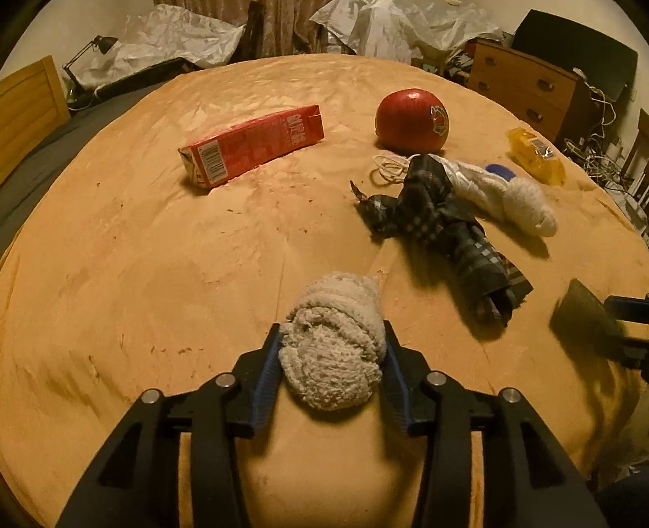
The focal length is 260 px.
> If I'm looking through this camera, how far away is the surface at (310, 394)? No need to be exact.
The surface at (310, 394) appears at a camera distance of 9 cm.
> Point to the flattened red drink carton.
(251, 145)
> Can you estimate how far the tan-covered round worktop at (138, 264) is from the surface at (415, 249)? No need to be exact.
In the real scene, the surface at (415, 249) and the tan-covered round worktop at (138, 264) are separated by 18 cm, point to point.
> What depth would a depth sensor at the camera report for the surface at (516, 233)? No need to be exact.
The z-distance from the camera to the surface at (516, 233) is 18 cm.
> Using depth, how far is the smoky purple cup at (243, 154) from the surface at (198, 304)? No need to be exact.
I can't tell, because I don't see any smoky purple cup.
